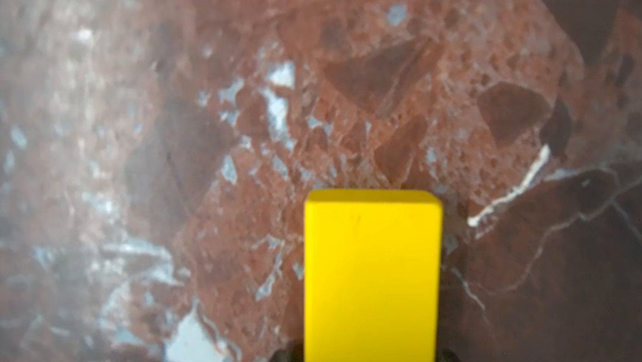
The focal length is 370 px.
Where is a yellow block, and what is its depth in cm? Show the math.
Pixel: (370, 231)
Edges: (304, 334), (435, 335)
Span in pixels = sqrt((435 - 304)^2 + (335 - 334)^2) = 131 px
Real span ≈ 2.9 cm
Distance from the camera = focal length * real span / span in pixels = 370 * 2.9 / 131 = 8.2 cm
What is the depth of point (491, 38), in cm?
8.9
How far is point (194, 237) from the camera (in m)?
0.092
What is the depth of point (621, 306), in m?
0.100
